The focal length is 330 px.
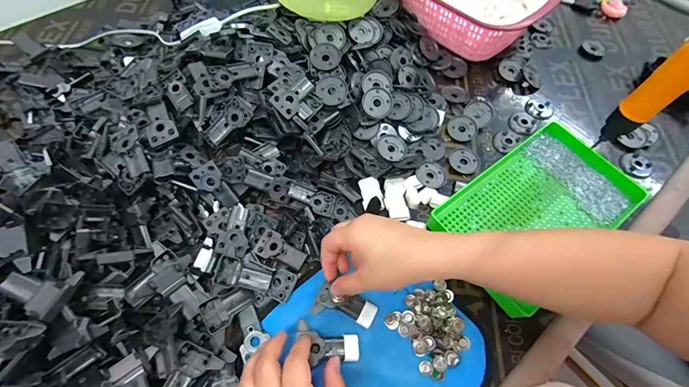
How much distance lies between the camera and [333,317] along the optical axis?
363 mm

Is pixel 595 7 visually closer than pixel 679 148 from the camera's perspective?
No

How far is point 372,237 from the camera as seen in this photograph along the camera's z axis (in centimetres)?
30.9

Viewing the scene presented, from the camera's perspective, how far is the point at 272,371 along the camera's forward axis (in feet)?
0.925

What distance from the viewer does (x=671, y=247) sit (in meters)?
0.272

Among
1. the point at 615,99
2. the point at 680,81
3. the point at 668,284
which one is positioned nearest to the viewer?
the point at 668,284

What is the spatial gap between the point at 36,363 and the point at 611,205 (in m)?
0.642

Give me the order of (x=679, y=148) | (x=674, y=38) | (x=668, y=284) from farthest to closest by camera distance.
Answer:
(x=674, y=38) → (x=679, y=148) → (x=668, y=284)

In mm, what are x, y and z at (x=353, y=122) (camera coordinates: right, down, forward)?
(14, -102, 473)

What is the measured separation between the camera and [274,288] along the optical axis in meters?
0.376

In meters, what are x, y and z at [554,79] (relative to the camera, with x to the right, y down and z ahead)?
(0.350, -0.189, 0.551)

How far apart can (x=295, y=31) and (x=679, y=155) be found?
23.13 inches

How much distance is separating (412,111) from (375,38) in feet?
0.438

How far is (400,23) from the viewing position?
0.546m

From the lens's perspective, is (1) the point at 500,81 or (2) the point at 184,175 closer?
(2) the point at 184,175

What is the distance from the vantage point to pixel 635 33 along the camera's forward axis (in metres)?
0.606

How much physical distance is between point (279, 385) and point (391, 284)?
126 mm

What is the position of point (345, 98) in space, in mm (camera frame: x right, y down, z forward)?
(2, -130, 455)

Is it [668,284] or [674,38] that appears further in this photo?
[674,38]

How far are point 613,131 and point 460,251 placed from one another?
0.881 ft

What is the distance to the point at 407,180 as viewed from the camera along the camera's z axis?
44.1 centimetres

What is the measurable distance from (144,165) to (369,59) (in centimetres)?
33.6

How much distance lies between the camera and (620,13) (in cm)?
62.6
